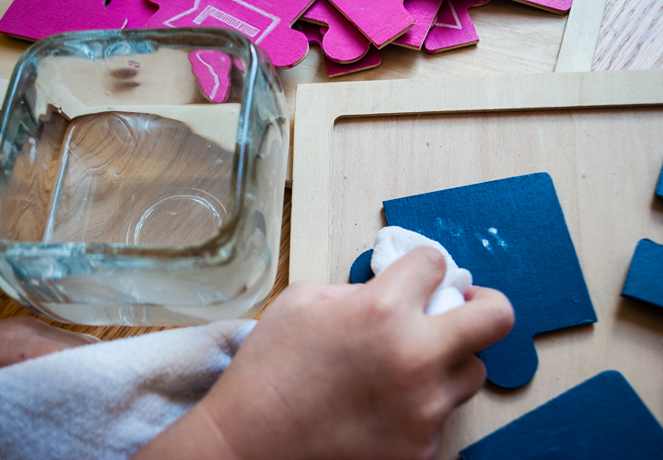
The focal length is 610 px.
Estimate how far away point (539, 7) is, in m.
0.347
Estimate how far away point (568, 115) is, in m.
0.319
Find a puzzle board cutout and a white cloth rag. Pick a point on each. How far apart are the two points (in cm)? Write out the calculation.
Puzzle board cutout: at (506, 259), depth ≈ 29.6 cm
White cloth rag: at (406, 244), depth ≈ 29.1 cm
Difference in the image plane ≈ 5.0 cm
Depth difference = 29.6 - 29.1 = 0.5 cm
Straight-line distance = sqrt(difference in the image plane^2 + depth difference^2) = sqrt(5.0^2 + 0.5^2) = 5.0 cm
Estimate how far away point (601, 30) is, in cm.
34.2
